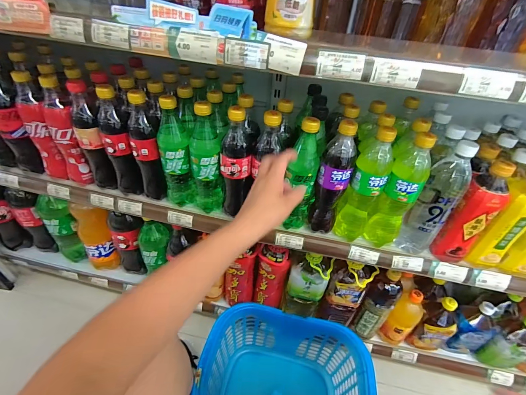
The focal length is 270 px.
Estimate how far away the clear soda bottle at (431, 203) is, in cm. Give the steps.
Edges: (469, 140), (409, 253)
Real span ≈ 24.2 cm
Apparent span = √((469 - 409)² + (253 - 140)²) = 128 px
Depth = focal length · real span / apparent span = 270 · 24.2 / 128 = 51.0 cm
